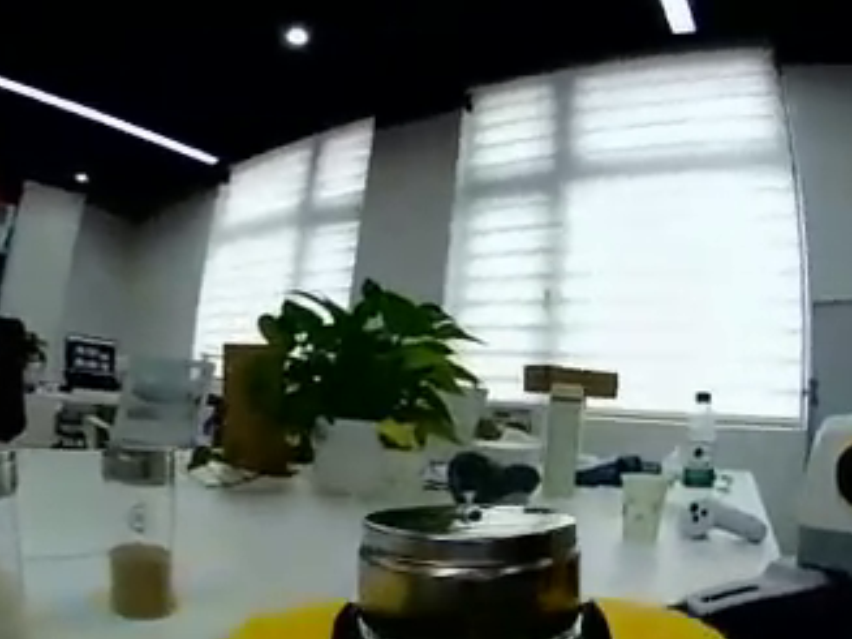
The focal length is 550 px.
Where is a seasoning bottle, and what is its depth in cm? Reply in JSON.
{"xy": [136, 473], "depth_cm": 31.0}
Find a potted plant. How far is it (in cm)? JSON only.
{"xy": [368, 369], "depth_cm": 86.0}
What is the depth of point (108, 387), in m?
2.625
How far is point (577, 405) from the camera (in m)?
1.057
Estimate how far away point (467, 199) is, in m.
2.765
